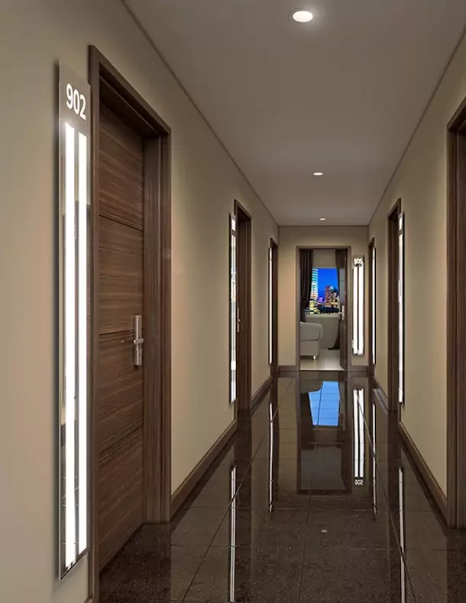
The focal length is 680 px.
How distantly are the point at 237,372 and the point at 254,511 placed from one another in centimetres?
372

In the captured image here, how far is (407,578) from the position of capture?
10.1 ft

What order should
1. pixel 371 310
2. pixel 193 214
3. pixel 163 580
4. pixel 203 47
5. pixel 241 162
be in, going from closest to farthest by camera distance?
pixel 163 580 < pixel 203 47 < pixel 193 214 < pixel 241 162 < pixel 371 310

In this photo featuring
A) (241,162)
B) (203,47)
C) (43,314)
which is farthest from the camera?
(241,162)

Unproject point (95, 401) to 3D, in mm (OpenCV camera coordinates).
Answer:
(-541, 396, 2684)

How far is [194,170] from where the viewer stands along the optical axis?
15.6ft

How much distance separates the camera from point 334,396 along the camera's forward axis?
9.01 m

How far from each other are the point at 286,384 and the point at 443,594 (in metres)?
7.59

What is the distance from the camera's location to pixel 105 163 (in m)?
3.22

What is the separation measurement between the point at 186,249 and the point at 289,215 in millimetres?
6427

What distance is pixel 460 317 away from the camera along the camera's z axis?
3797 millimetres

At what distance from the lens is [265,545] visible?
3.51 m

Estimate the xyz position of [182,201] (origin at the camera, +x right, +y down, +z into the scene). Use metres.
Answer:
(-0.32, -0.64, 4.38)

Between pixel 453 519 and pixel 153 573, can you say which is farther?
pixel 453 519

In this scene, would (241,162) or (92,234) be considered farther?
(241,162)

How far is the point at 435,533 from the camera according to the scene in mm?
3670

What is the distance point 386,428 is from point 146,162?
13.3 feet

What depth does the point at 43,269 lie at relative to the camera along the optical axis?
225cm

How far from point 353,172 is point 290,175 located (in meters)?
0.67

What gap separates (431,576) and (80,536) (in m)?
1.62

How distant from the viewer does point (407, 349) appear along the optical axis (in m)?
5.79

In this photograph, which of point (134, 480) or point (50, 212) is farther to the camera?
point (134, 480)

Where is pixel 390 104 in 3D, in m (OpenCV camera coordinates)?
(1.08, -1.35, 4.67)
